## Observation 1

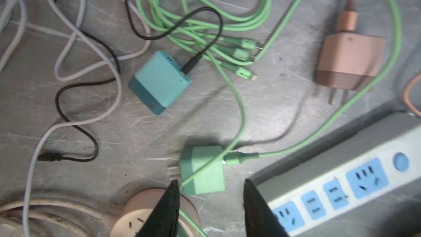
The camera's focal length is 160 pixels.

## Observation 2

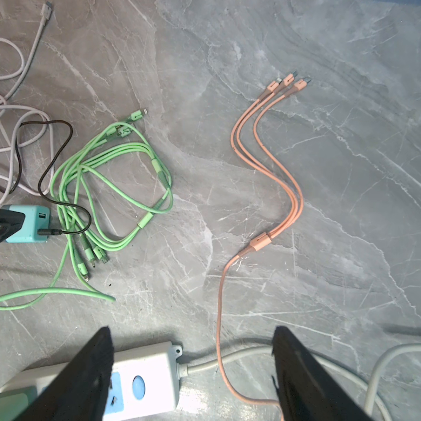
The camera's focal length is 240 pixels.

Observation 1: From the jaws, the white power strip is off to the right as seen in the photo.
